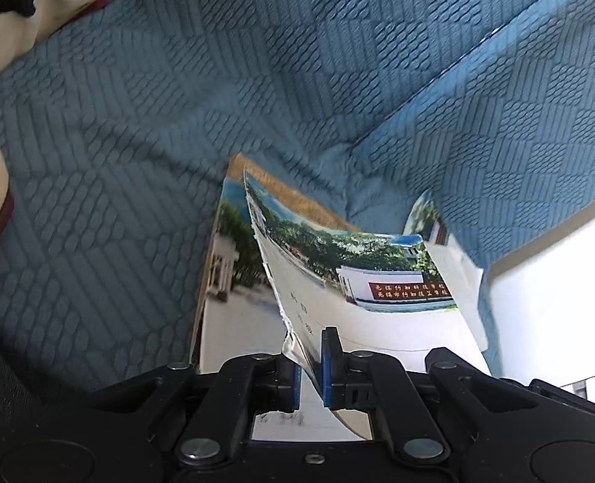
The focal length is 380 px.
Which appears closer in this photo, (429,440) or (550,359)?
(429,440)

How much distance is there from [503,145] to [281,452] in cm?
51.8

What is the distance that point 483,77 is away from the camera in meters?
0.376

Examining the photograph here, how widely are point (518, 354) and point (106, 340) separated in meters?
0.694

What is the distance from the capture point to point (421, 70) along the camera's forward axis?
404mm

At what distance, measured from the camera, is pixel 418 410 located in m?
0.072

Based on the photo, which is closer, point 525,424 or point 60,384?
point 525,424

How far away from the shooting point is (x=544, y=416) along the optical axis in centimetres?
6.0

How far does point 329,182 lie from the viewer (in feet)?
1.349

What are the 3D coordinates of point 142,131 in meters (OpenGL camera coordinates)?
(-0.123, 0.087, -0.277)

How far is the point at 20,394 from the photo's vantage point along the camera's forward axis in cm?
14.0

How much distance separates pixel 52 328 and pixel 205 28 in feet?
1.160

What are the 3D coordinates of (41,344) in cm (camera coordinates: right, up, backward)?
(-14.7, -5.8, -17.6)

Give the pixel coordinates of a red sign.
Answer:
(410, 291)

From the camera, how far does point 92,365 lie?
7.60 inches

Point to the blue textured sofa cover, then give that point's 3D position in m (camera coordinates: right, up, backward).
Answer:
(163, 129), at (-0.112, 0.093, -0.295)

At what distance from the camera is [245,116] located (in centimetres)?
37.6

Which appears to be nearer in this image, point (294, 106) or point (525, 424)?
point (525, 424)

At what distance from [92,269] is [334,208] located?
265 mm
